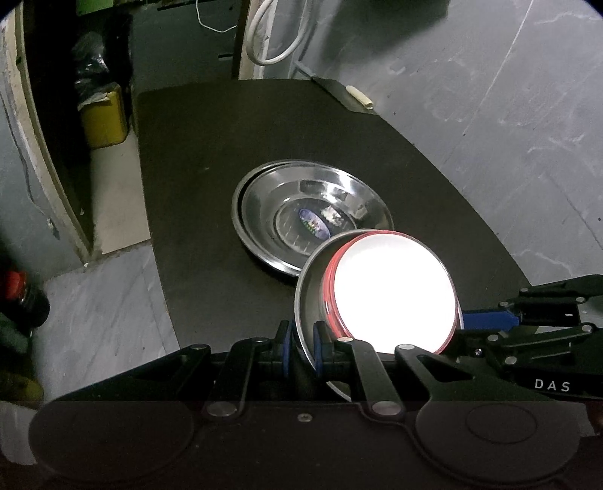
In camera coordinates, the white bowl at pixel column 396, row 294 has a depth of 16 centimetres.
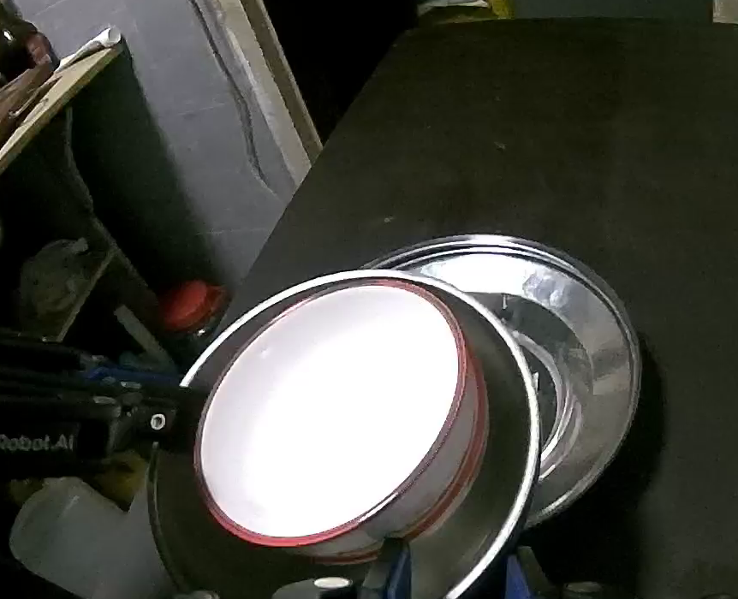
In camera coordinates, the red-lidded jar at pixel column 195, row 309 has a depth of 131 centimetres.
